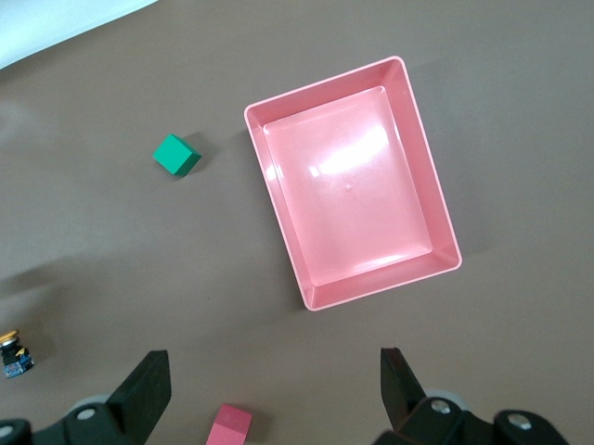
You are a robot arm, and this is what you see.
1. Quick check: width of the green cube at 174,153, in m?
0.062 m
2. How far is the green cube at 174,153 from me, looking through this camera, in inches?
23.1 in
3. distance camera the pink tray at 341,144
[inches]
24.1 in
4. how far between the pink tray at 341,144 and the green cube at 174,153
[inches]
10.9 in
